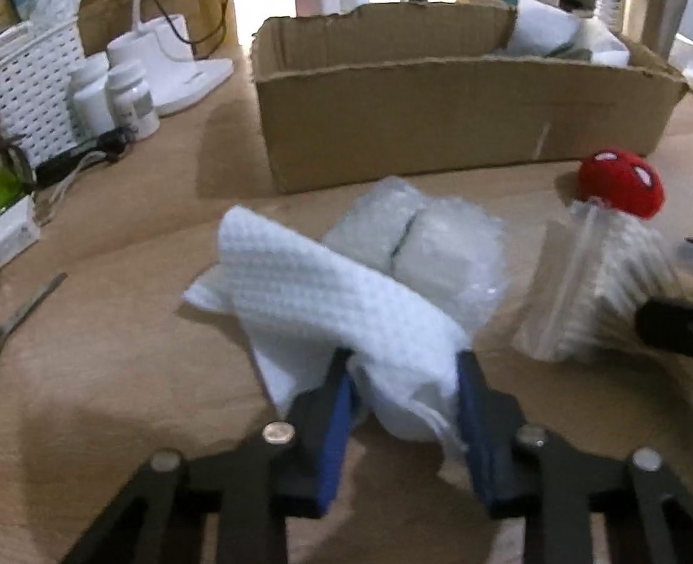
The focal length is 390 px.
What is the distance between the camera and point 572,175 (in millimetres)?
189

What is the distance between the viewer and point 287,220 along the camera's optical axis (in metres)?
0.183

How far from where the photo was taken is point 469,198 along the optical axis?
0.594 ft

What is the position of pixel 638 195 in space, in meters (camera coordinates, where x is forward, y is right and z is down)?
(0.145, 0.141, -0.042)

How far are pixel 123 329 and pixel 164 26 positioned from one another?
0.283 meters

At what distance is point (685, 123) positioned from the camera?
0.749 ft

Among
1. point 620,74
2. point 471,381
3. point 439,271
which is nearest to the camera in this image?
point 471,381

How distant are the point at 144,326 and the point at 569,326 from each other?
0.170 metres

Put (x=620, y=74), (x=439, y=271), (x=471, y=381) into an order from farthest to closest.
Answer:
(x=620, y=74)
(x=439, y=271)
(x=471, y=381)

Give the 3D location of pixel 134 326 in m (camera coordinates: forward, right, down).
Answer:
(0.152, -0.095, 0.020)

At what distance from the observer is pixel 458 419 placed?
99mm

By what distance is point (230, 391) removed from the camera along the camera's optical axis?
0.131 m

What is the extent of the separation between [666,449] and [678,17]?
0.498 m

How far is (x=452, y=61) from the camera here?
136 mm

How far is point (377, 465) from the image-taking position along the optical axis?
4.39 inches

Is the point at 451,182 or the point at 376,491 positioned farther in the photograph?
the point at 451,182

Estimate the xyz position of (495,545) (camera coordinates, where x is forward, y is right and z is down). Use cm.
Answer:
(9.0, 4.1, 8.1)

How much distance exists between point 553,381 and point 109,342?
7.18 inches

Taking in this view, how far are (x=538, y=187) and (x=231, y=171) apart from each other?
175 millimetres

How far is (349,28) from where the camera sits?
0.223 m

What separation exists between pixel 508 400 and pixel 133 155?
284 millimetres

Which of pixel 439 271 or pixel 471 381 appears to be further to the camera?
pixel 439 271

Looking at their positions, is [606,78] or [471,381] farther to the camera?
[606,78]
